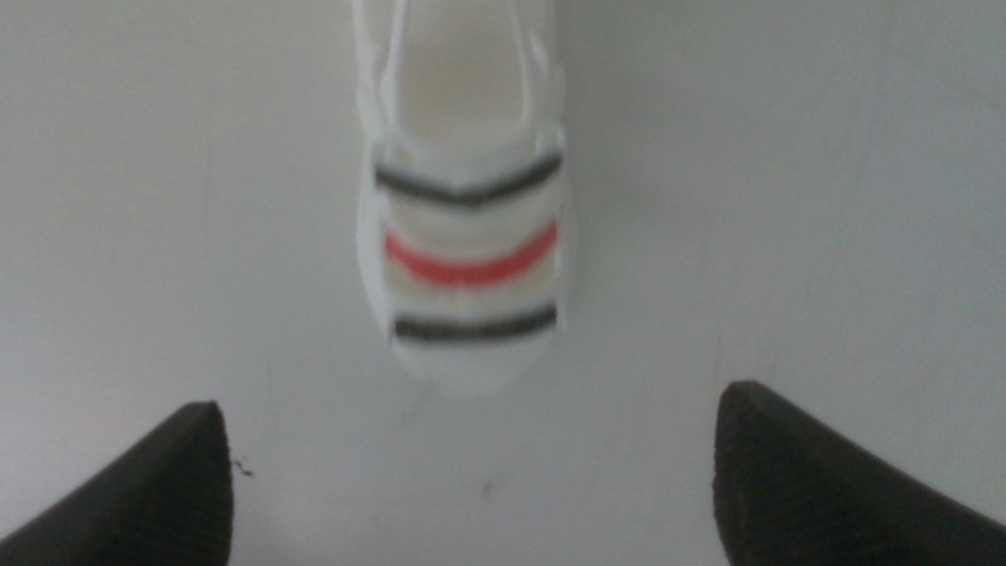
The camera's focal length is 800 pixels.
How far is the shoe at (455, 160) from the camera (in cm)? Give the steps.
True size ~ 4.6 cm
Edges: (363, 162), (566, 158)
Size in the image = sqrt((566 - 363)**2 + (162 - 158)**2) = 203 px
Depth = focal length * true size / size in the image = 800 * 4.6 / 203 = 18.1 cm
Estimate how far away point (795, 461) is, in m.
0.095
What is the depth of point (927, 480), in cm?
25.3
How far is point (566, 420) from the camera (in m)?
0.238
